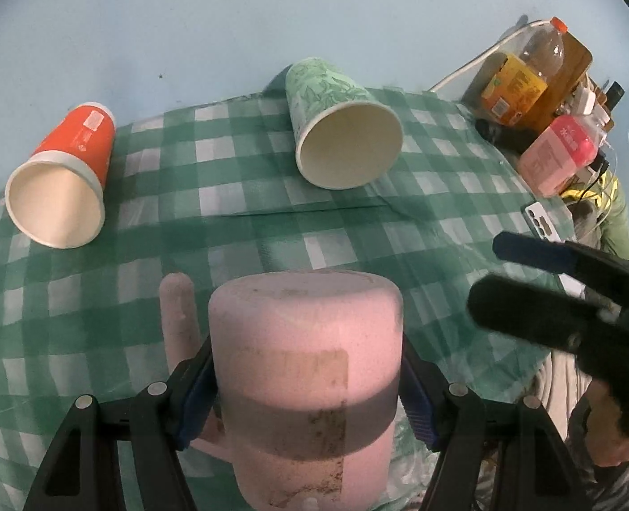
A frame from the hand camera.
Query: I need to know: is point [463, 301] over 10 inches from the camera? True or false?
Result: false
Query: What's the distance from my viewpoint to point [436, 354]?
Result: approximately 7.4 inches
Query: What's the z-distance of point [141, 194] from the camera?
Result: approximately 7.5 inches
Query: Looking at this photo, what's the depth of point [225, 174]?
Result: approximately 8.5 inches
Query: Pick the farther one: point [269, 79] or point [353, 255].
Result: point [269, 79]
